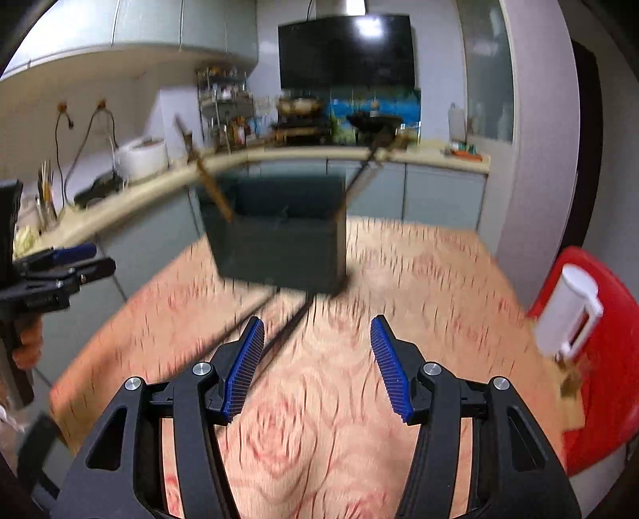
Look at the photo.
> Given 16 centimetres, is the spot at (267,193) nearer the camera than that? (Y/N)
N
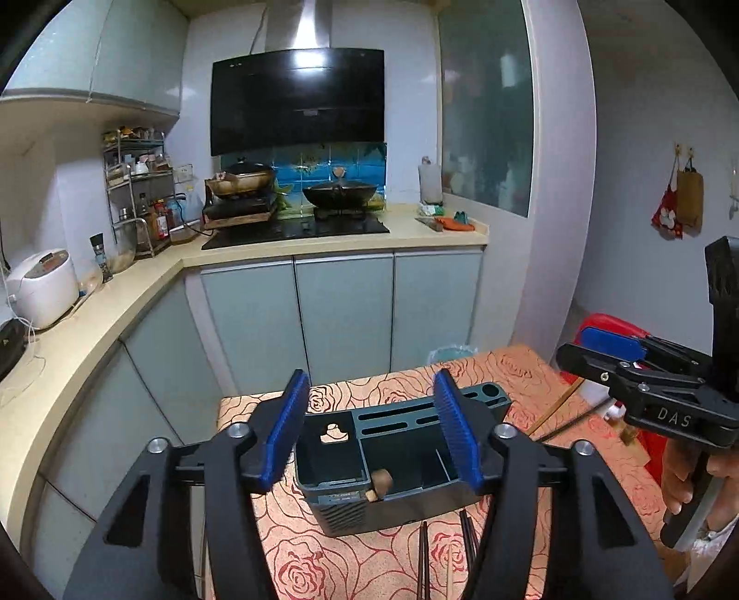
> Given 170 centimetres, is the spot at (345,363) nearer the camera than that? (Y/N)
Y
